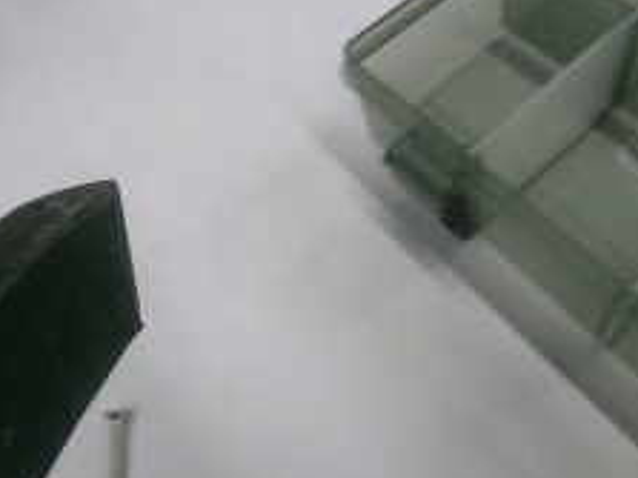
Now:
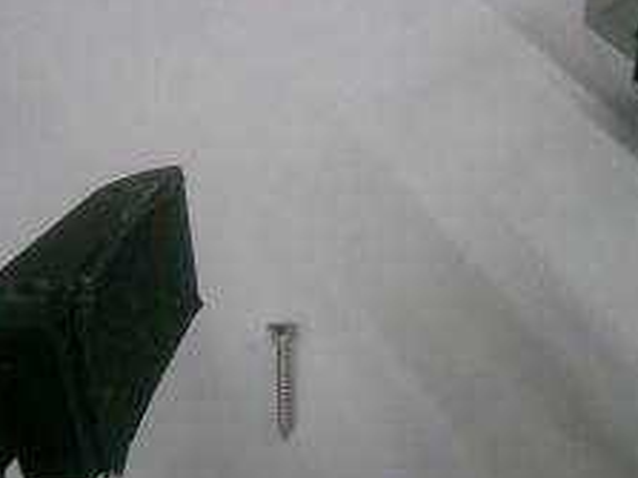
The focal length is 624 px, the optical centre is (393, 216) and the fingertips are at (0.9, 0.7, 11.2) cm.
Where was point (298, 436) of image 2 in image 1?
out of view
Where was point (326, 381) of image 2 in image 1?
[155, 456]
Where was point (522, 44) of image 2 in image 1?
[325, 159]
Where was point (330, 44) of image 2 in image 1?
[169, 162]
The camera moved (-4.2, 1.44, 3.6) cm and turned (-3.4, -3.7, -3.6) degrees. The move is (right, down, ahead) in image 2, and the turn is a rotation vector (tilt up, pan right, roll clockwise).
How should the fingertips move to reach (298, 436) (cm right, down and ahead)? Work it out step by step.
In image 1: out of view, so can't triangulate
Estimated depth ≈ 13.3 cm
Right of the camera = (x − centre x) × depth / focal length = (298 − 393) × 13.3 / 624 = -2.0 cm
Down from the camera = (y − centre y) × depth / focal length = (436 − 216) × 13.3 / 624 = 4.7 cm
Offset = (right, down, depth) − fingertips = (-2.0, 4.7, 13.3) − (0.9, 0.7, 11.2) = (-2.9, 4.0, 2.1) cm
Between the fingers? no
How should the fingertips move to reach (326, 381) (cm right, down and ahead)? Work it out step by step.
In image 1: (155, 456)
Lens distortion: small
Without the rotation = (155, 456) rotated by (3.4, 3.7, 3.6) degrees = (192, 396)
Disparity in x = 192 − 326 = -134 px
Pixels from centre = 192 − 393 = -201 px
Depth = (focal length × move right − pixels from centre × move ahead) / disparity = (624 × (-4.2) − (-201) × 3.6) / (-134) = (-2620.8 − (-723.6)) / (-134) = -1897.2 / (-134) = 14.2 cm
Right of the camera = (x − centre x) × depth / focal length = (326 − 393) × 14.2 / 624 = -1.5 cm
Down from the camera = (y − centre y) × depth / focal length = (381 − 216) × 14.2 / 624 = 3.8 cm
Offset = (right, down, depth) − fingertips = (-1.5, 3.8, 14.2) − (0.9, 0.7, 11.2) = (-2.4, 3.1, 3.0) cm
Between the fingers? no
